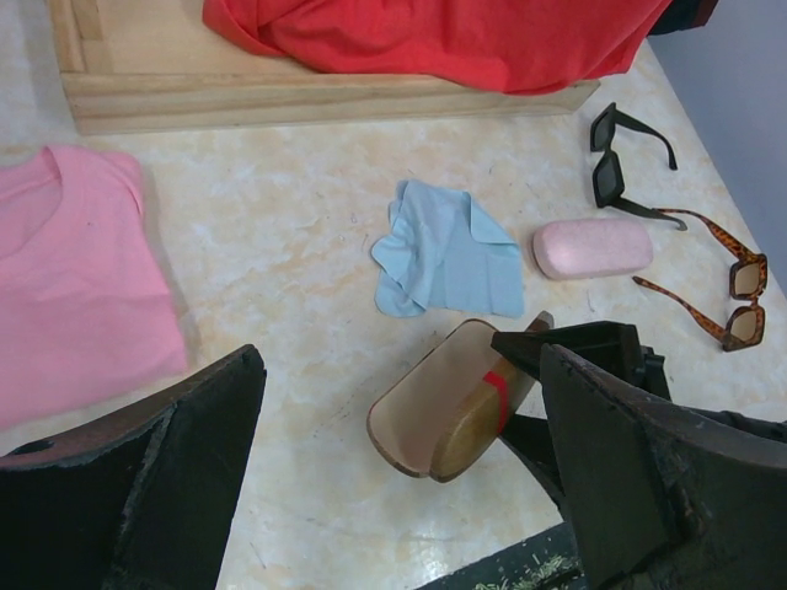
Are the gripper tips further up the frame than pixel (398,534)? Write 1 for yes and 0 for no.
1
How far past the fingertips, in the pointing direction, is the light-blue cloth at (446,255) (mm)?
256 millimeters
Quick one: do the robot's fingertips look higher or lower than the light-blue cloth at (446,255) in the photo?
lower
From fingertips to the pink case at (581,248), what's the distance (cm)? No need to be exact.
40 centimeters
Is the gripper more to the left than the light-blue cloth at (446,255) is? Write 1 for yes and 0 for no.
1
